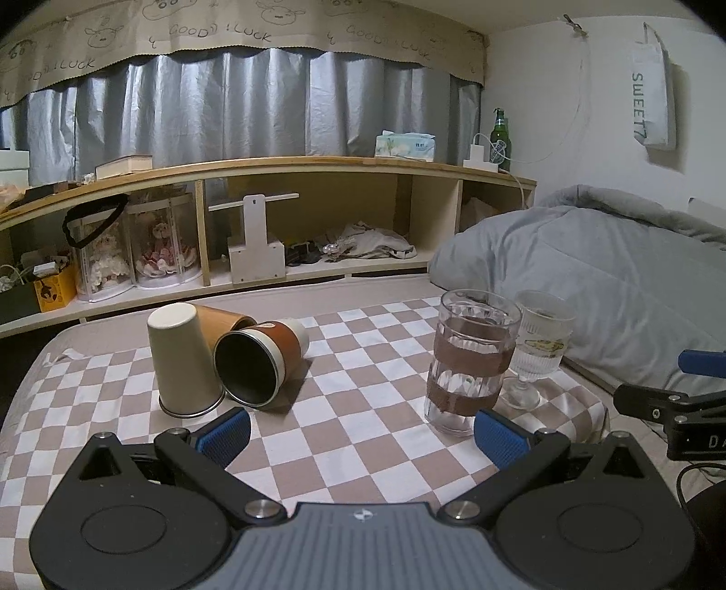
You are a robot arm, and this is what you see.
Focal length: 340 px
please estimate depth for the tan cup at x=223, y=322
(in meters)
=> 0.371
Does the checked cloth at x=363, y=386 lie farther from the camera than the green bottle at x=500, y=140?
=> No.
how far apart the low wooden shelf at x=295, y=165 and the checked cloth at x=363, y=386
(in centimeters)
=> 55.3
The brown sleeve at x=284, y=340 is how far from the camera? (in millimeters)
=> 356
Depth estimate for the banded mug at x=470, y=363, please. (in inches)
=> 11.1
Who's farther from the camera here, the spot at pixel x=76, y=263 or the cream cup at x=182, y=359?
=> spot at pixel x=76, y=263
